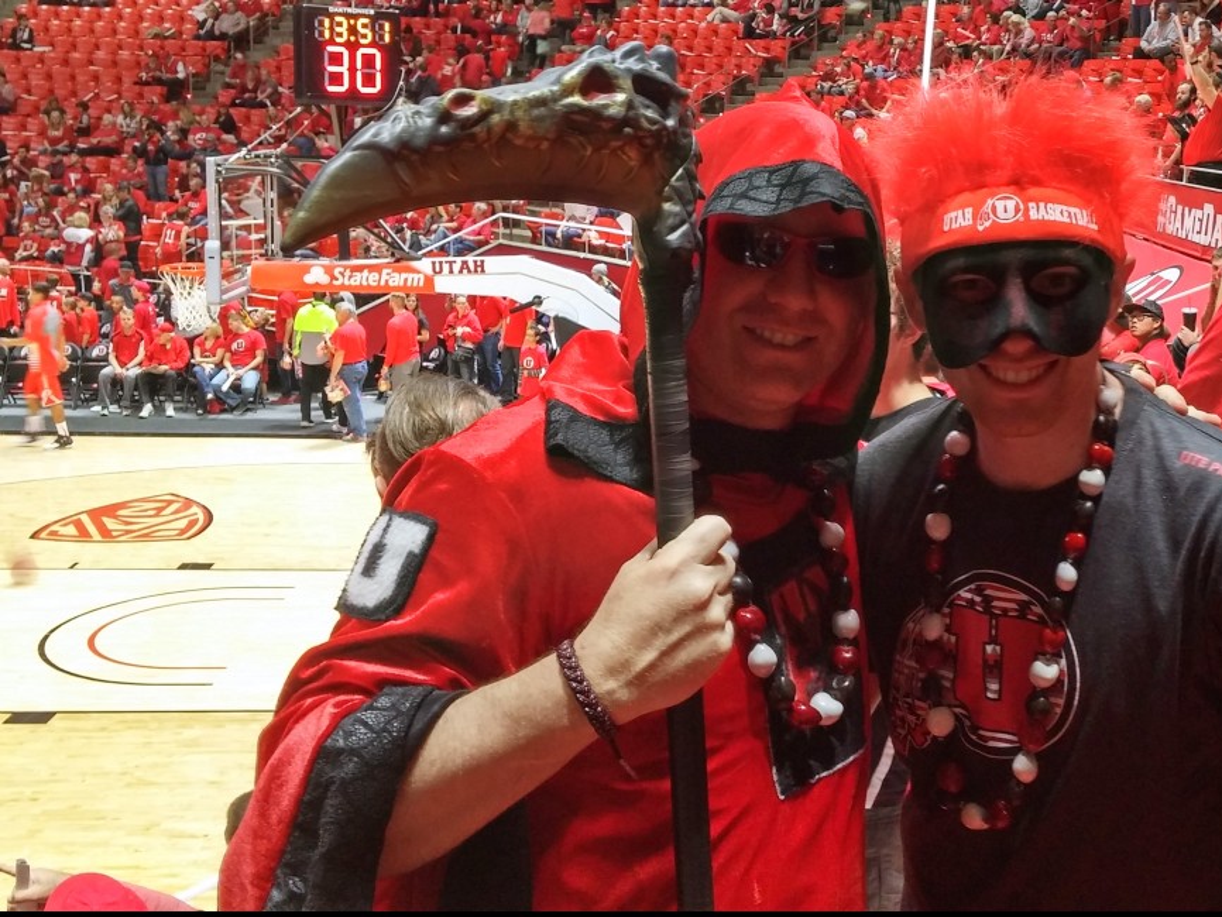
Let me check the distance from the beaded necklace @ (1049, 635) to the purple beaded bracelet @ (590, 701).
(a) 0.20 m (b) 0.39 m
(b)
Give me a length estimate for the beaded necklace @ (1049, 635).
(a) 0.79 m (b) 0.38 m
(b)
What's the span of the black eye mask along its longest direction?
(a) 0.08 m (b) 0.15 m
(b)
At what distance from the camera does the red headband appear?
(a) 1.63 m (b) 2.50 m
(a)
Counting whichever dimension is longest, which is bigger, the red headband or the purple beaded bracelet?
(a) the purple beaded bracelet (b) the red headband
(b)
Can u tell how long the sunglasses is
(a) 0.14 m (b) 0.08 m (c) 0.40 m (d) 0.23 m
(a)
